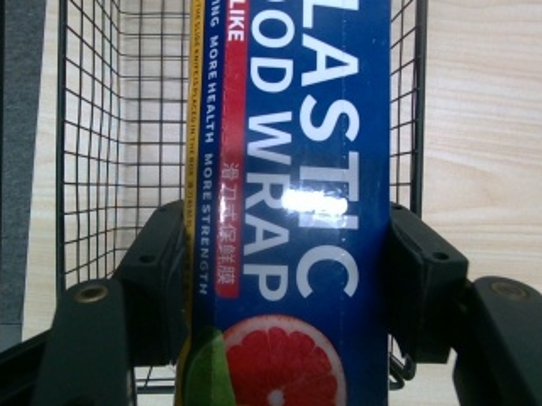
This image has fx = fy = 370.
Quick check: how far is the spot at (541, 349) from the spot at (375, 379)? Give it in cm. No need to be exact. about 3 centimeters
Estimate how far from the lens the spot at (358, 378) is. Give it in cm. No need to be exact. about 8 centimeters
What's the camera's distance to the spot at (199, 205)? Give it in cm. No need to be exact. about 8 centimeters
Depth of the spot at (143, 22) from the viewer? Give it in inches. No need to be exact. about 9 inches
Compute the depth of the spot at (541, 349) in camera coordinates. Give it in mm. about 57 millimeters
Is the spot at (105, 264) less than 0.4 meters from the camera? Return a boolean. true
